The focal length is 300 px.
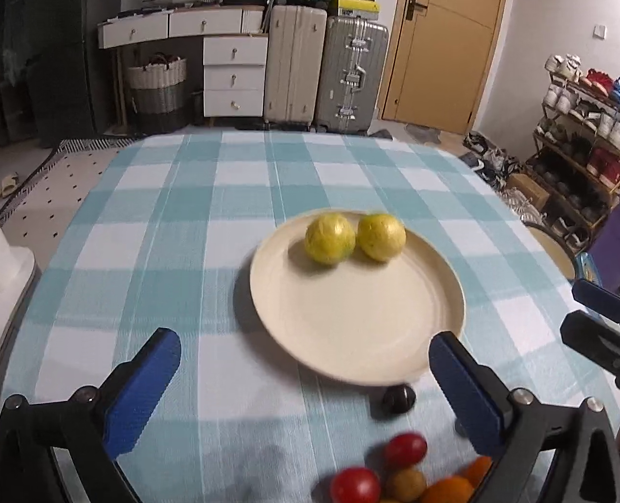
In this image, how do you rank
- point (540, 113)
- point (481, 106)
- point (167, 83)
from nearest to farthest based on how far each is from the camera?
point (167, 83) → point (540, 113) → point (481, 106)

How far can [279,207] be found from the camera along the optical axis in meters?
0.364

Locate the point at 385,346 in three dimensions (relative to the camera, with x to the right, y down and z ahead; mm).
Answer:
(63, 80, 237)

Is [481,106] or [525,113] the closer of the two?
[525,113]

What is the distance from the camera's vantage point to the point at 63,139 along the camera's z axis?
53.10 inches

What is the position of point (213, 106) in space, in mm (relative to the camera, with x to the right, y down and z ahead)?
(-554, -830, 1507)

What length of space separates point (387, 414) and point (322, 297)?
0.117m

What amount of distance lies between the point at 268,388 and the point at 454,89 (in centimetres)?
267.2

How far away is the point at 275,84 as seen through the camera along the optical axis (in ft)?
4.804

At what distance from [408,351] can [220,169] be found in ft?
1.149

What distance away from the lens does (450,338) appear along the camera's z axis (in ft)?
0.328

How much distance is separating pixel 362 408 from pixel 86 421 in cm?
19.1

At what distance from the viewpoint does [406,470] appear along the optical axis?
14.8cm

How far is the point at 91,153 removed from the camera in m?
1.326

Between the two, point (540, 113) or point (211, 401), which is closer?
point (211, 401)

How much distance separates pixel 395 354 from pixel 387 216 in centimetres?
13.5

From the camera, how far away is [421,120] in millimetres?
2246

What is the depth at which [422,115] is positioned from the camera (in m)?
2.216

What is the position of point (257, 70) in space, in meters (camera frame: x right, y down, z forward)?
(-0.284, -0.983, 1.396)

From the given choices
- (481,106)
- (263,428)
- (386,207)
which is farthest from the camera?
(481,106)

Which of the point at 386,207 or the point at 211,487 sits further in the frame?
the point at 386,207

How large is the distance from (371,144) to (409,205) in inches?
8.22

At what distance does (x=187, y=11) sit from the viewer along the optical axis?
107.4 centimetres
